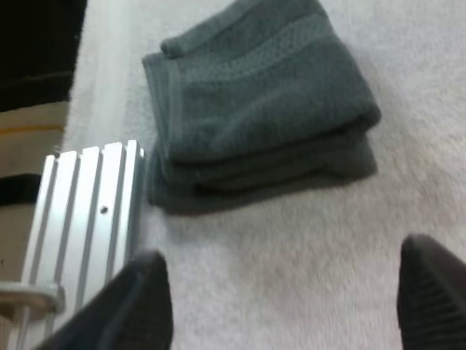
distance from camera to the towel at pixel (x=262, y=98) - 38.9 cm
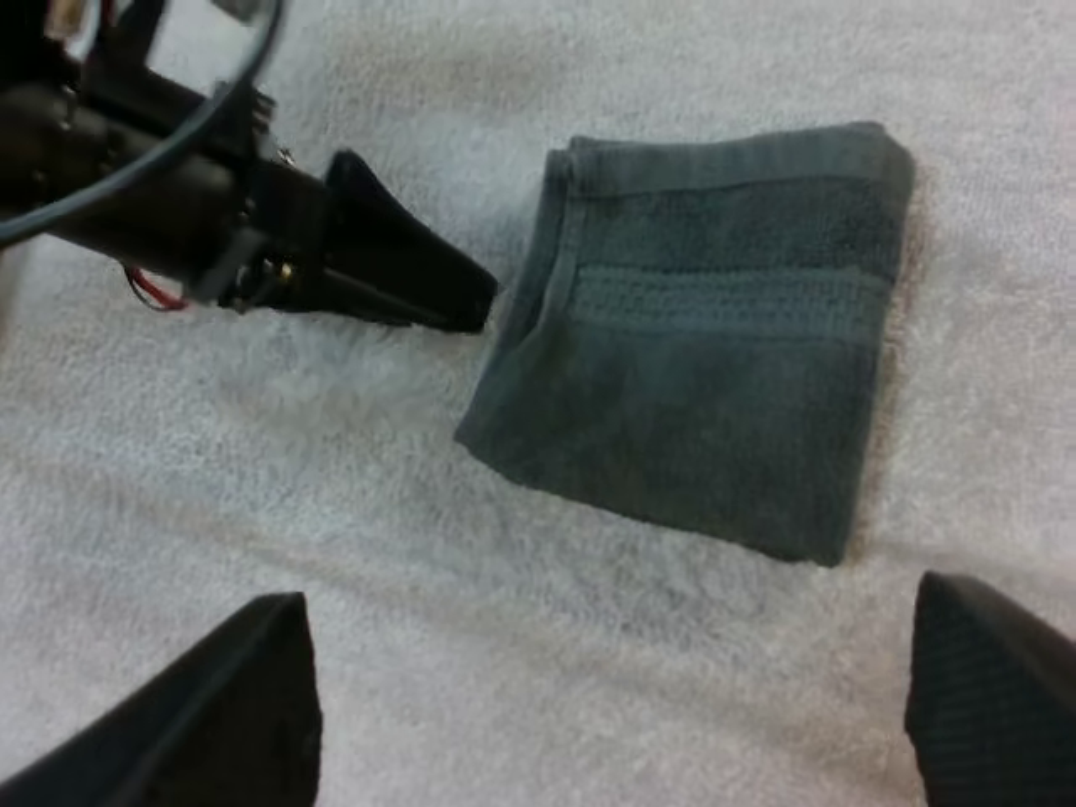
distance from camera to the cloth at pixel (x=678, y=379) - 35.4 cm
